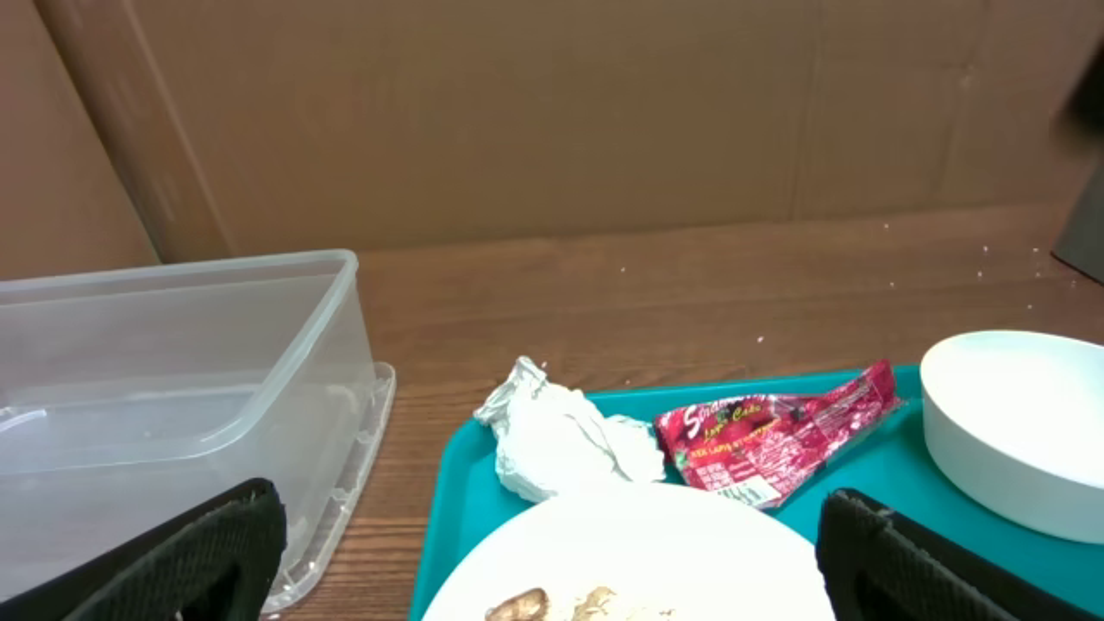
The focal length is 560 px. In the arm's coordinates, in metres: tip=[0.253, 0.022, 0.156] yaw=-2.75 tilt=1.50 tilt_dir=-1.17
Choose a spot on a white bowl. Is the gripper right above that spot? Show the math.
White bowl: at (1013, 382)
Where the gripper would land: below the image
Gap right in the image: about 0.236 m
Gap up in the image: about 0.172 m
Image right, in the arm's axes = (cos(yaw), sin(yaw)) = (cos(-2.75), sin(-2.75)) = (-0.924, -0.382)
Image up, in the arm's axes = (-sin(yaw), cos(yaw)) = (0.382, -0.924)
Move = gap right * image right + gap up * image up = 0.236 * (-0.924, -0.382) + 0.172 * (0.382, -0.924) = (-0.152, -0.249) m
Goal = tip + move = (0.253, 0.022) + (-0.152, -0.249) = (0.101, -0.227) m
Length of the move = sqrt((-0.152)^2 + (-0.249)^2) = 0.292 m
Lined up (within 0.02 m)? 0.292 >= 0.02, so no
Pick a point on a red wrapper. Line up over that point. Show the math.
Red wrapper: at (749, 445)
Where the gripper would land: below the image
Gap right in the image: about 0.095 m
Gap up in the image: about 0.161 m
Image right, in the arm's axes = (cos(yaw), sin(yaw)) = (cos(-2.75), sin(-2.75)) = (-0.924, -0.382)
Image up, in the arm's axes = (-sin(yaw), cos(yaw)) = (0.382, -0.924)
Move = gap right * image right + gap up * image up = 0.095 * (-0.924, -0.382) + 0.161 * (0.382, -0.924) = (-0.026, -0.185) m
Goal = tip + move = (0.253, 0.022) + (-0.026, -0.185) = (0.227, -0.163) m
Length of the move = sqrt((-0.026)^2 + (-0.185)^2) = 0.187 m
Lined up already (within 0.02 m)? 0.187 >= 0.02, so no
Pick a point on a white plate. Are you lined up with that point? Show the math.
White plate: at (661, 542)
Where the gripper would land: below the image
Gap right in the image: about 0.038 m
Gap up in the image: about 0.105 m
Image right, in the arm's axes = (cos(yaw), sin(yaw)) = (cos(-2.75), sin(-2.75)) = (-0.924, -0.382)
Image up, in the arm's axes = (-sin(yaw), cos(yaw)) = (0.382, -0.924)
Move = gap right * image right + gap up * image up = 0.038 * (-0.924, -0.382) + 0.105 * (0.382, -0.924) = (0.005, -0.112) m
Goal = tip + move = (0.253, 0.022) + (0.005, -0.112) = (0.258, -0.090) m
Length of the move = sqrt(0.005^2 + (-0.112)^2) = 0.112 m
Lined up (within 0.02 m)? 0.112 >= 0.02, so no
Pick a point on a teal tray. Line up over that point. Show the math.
Teal tray: at (887, 466)
Where the gripper would land: below the image
Gap right in the image: about 0.167 m
Gap up in the image: about 0.153 m
Image right, in the arm's axes = (cos(yaw), sin(yaw)) = (cos(-2.75), sin(-2.75)) = (-0.924, -0.382)
Image up, in the arm's axes = (-sin(yaw), cos(yaw)) = (0.382, -0.924)
Move = gap right * image right + gap up * image up = 0.167 * (-0.924, -0.382) + 0.153 * (0.382, -0.924) = (-0.096, -0.205) m
Goal = tip + move = (0.253, 0.022) + (-0.096, -0.205) = (0.157, -0.183) m
Length of the move = sqrt((-0.096)^2 + (-0.205)^2) = 0.226 m
Lined up already (within 0.02 m)? 0.226 >= 0.02, so no
